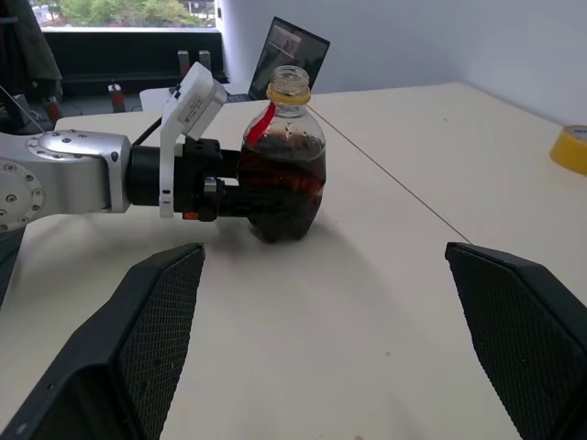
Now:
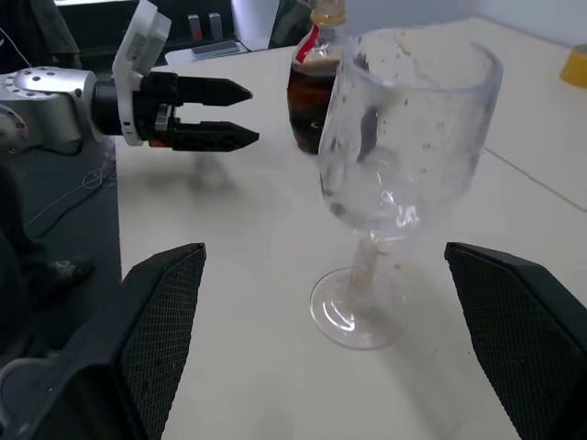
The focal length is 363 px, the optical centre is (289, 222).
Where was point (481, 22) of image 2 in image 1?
[465, 87]
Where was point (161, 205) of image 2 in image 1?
[65, 308]
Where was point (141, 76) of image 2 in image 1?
moved
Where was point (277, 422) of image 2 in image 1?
out of view
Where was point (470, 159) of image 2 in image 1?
moved
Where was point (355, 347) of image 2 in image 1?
out of view
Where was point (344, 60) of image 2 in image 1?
moved
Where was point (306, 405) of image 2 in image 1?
out of view
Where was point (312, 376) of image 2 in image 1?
out of view
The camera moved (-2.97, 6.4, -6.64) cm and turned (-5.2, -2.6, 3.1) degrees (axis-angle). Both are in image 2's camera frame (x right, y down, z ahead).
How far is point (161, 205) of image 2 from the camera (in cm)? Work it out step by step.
Same point in image 1: (65, 308)
Lens distortion: small
Corrected for the turn = (65, 308) rotated by (5.2, 2.6, -3.1) degrees = (95, 283)
Parallax in y = 283 − 205 = 78 px
Pixels from centre = 283 − 222 = 61 px
Depth = (focal length × move down − pixels from centre × move ahead) / parallax = (363 × 6.4 − 61 × (-6.64)) / 78 = (2323.2 − (-405.04)) / 78 = 2728.24 / 78 = 35.0 cm
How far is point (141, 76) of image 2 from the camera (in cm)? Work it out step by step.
Same point in image 1: it moved, so can't triangulate
Depth by eye ≈ 30.7 cm
